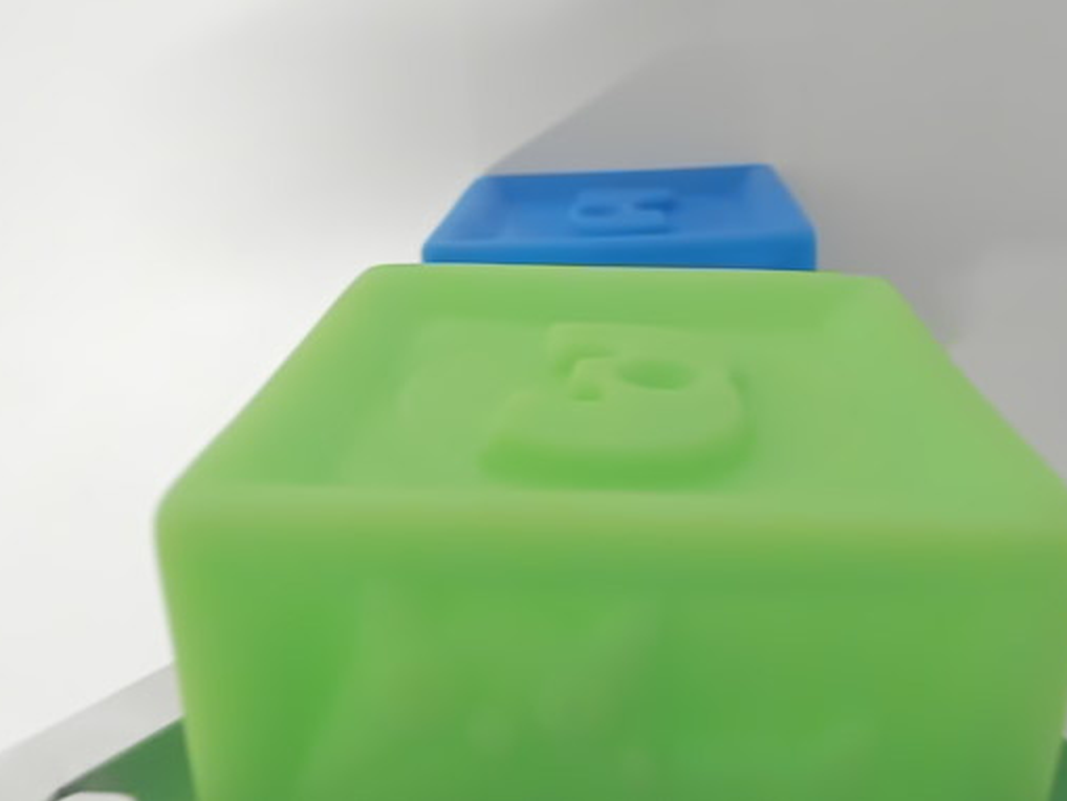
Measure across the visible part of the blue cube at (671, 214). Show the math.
Physical span ≈ 5.5 cm
Edge pixels: (452, 210), (806, 217)
Span in pixels = √((806 - 452)² + (217 - 210)²) = 354 px
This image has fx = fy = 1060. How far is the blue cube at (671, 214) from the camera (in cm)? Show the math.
Distance = focal length × physical span / span in pixels = 1060 × 5.5 / 354 = 16.5 cm
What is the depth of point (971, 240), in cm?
19.3
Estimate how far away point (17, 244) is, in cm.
19.5
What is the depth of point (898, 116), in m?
0.187
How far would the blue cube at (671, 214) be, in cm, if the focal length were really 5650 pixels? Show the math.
Distance = focal length × physical span / span in pixels = 5650 × 5.5 / 354 = 87.8 cm
